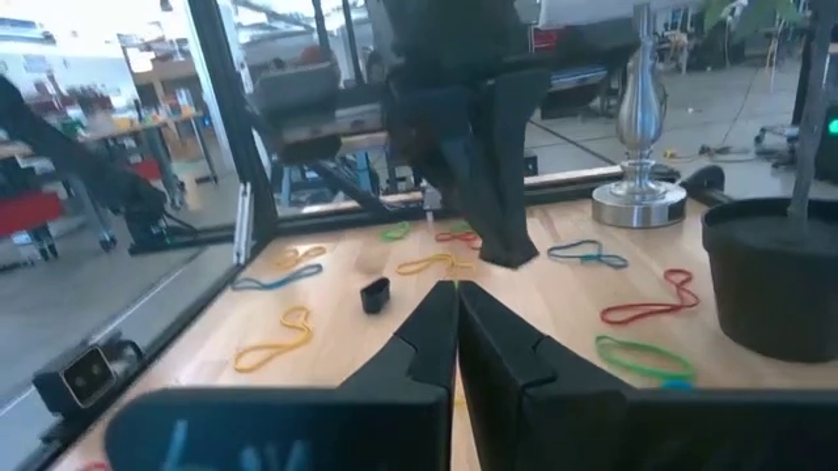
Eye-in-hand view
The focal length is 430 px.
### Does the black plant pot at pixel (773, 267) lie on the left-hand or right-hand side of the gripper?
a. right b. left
a

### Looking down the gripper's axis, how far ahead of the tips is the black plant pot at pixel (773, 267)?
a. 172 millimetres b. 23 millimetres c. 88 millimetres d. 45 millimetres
a

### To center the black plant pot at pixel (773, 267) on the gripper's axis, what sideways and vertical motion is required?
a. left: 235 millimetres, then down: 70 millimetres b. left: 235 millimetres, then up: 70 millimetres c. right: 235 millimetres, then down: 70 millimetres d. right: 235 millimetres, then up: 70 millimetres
c

